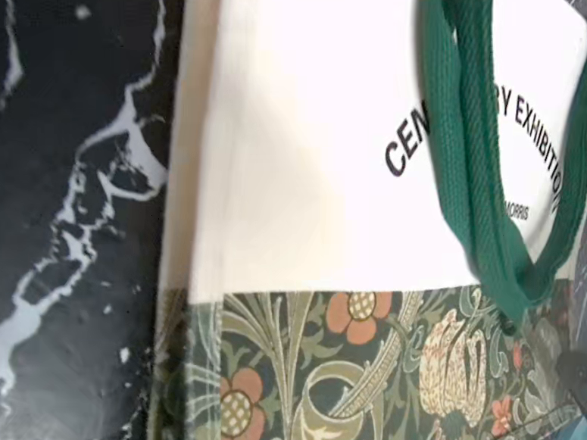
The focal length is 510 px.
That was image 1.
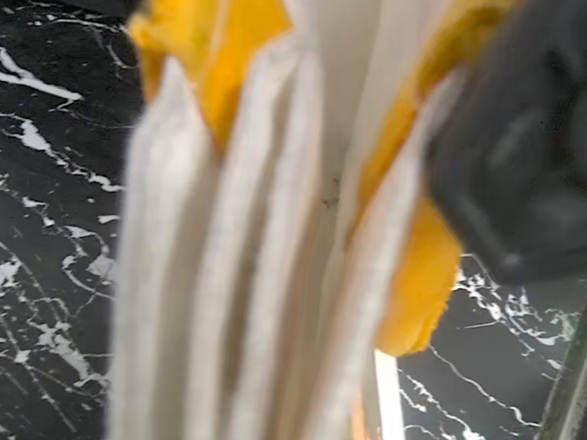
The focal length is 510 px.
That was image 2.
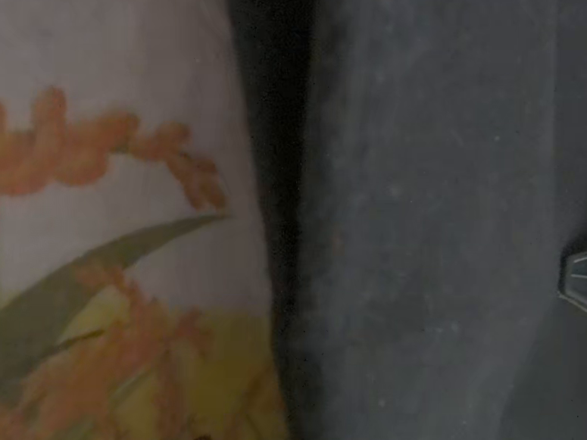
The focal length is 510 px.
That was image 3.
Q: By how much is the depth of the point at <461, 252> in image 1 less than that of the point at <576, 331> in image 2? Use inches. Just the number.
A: 2.3
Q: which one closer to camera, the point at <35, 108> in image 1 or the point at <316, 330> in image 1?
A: point at <35, 108> in image 1
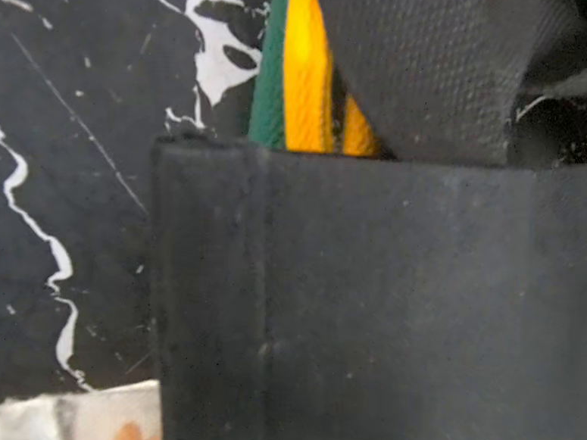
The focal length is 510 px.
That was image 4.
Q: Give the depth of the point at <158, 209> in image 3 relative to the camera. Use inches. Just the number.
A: 4.6
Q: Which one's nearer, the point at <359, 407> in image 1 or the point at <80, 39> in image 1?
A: point at <80, 39> in image 1
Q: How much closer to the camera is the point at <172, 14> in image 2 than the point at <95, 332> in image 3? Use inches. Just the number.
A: 1.7
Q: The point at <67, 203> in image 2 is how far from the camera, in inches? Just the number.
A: 12.9
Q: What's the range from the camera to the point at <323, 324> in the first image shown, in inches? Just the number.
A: 7.6
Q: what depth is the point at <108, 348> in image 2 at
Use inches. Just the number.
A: 10.6
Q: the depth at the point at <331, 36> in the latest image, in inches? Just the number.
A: 4.5
